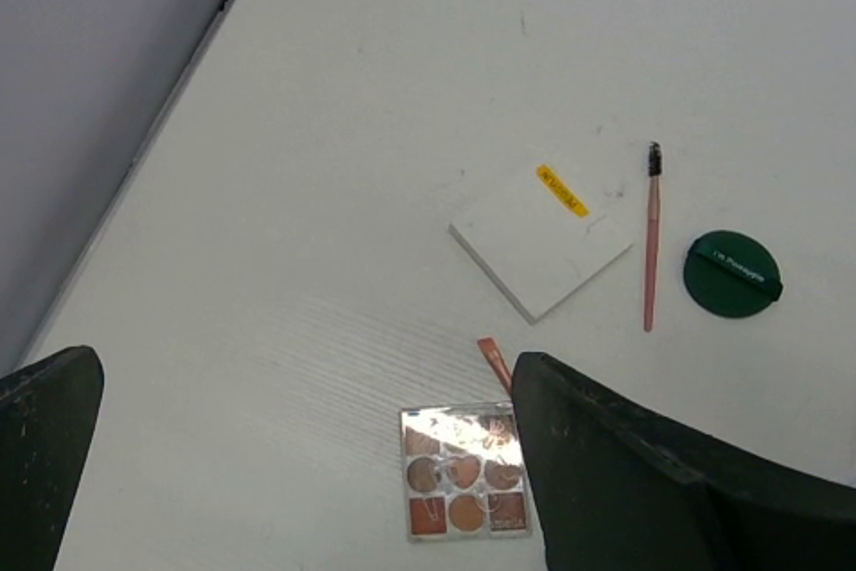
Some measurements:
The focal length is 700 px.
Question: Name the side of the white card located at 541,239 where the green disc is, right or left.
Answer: right

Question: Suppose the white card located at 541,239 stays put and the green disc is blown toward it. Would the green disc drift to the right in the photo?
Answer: no

